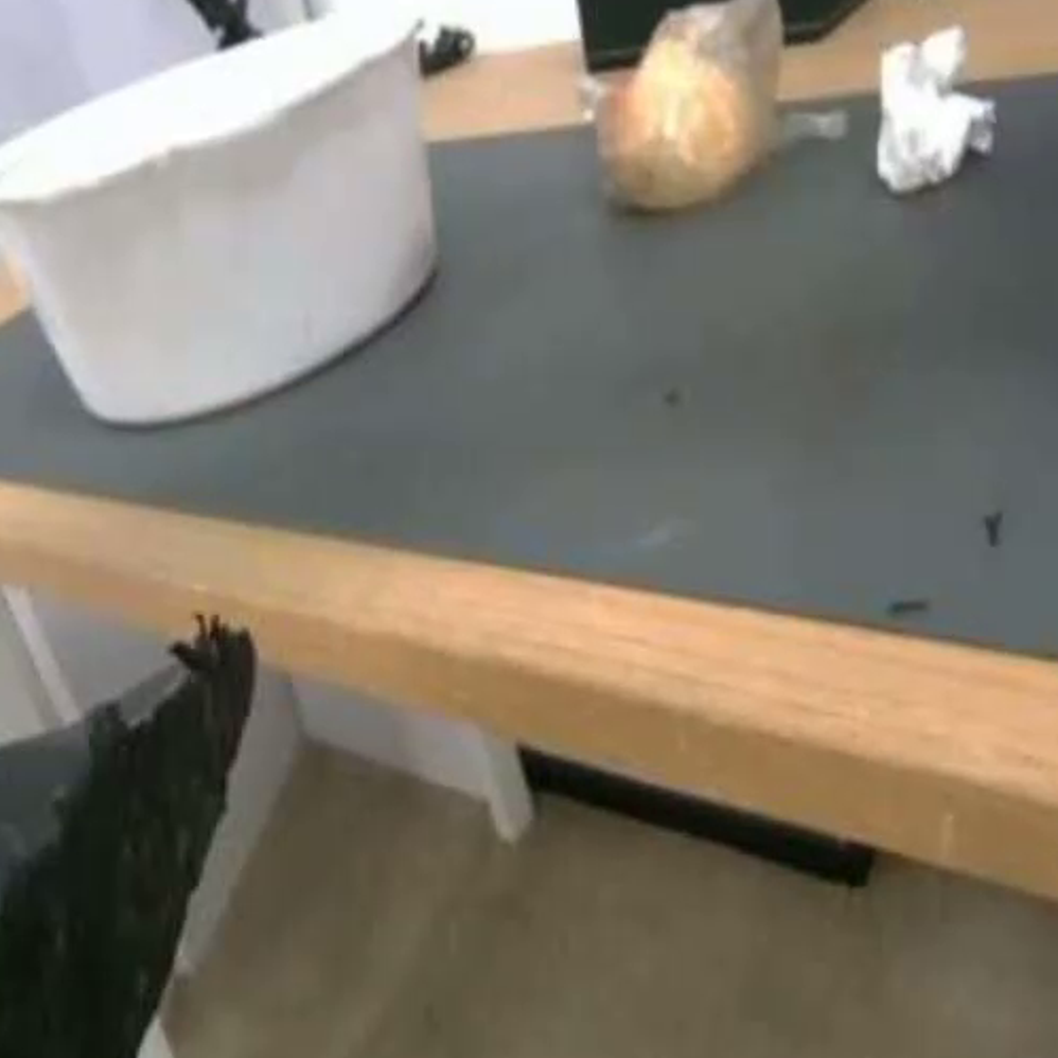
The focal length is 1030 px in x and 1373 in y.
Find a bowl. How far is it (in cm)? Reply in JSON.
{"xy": [217, 223], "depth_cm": 42.5}
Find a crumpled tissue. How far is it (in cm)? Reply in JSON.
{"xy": [927, 117], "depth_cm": 45.7}
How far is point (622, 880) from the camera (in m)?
1.361
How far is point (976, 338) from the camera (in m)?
0.363
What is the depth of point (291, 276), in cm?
45.4
